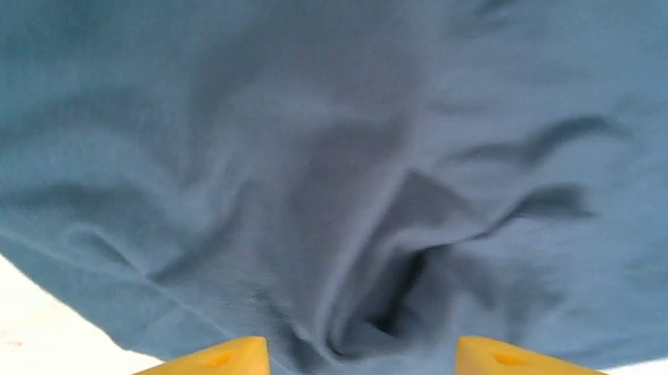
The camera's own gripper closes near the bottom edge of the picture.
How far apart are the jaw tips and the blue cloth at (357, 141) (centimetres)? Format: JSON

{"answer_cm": 9.3}

